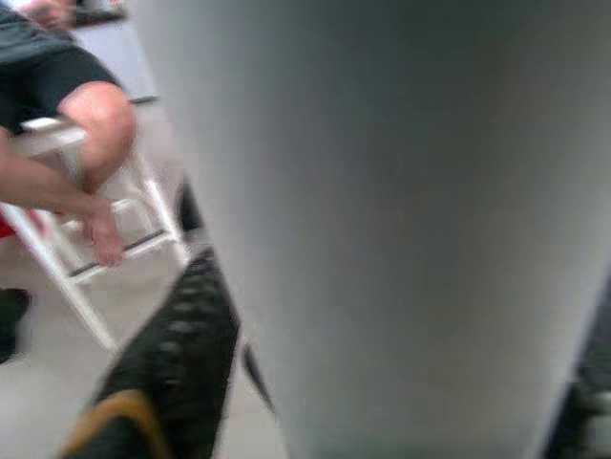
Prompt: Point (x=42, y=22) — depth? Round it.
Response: 86 centimeters

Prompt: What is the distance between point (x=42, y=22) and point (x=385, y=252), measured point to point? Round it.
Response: 110 centimeters

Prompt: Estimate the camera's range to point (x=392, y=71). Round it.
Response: 4 centimeters

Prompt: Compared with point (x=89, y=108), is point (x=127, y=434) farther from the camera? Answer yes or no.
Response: no

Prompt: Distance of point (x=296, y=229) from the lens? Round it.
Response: 5 centimeters

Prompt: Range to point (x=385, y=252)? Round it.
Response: 5 centimeters

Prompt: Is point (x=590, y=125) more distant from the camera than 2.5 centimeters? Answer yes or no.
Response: yes

